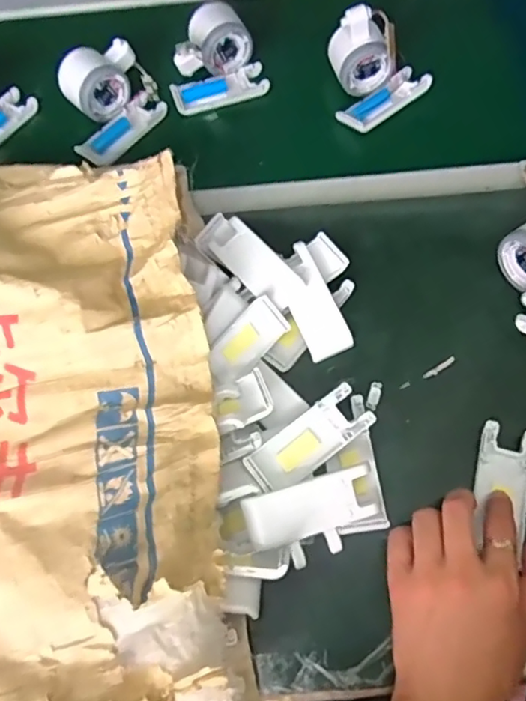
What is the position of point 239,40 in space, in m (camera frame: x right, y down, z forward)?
(-0.026, -0.347, 0.630)

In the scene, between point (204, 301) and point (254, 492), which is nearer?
point (254, 492)

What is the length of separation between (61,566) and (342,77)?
54.5 cm

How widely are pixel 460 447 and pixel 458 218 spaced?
213mm

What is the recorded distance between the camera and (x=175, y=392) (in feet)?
1.422

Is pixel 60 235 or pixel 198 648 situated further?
pixel 60 235

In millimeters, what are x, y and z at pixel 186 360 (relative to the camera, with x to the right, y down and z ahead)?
(-59, 8, 436)

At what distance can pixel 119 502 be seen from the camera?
396 millimetres

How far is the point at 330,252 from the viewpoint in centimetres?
50.5

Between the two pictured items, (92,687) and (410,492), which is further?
(410,492)

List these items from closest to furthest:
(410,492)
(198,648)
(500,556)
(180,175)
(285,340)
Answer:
(198,648), (500,556), (410,492), (285,340), (180,175)

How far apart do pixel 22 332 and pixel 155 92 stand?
13.75 inches

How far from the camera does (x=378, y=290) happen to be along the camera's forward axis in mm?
501

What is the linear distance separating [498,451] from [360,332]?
0.147 metres

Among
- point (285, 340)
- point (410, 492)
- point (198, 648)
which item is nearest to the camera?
point (198, 648)

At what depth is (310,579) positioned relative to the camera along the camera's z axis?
1.367 feet

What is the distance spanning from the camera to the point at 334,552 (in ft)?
1.372

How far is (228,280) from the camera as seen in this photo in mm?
490

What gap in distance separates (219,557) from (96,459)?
0.392ft

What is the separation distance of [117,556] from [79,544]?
0.032 m

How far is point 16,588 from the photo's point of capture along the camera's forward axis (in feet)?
1.260

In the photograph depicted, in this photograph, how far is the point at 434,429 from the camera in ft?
1.504

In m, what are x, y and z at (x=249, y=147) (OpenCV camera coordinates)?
(-0.015, -0.217, 0.604)
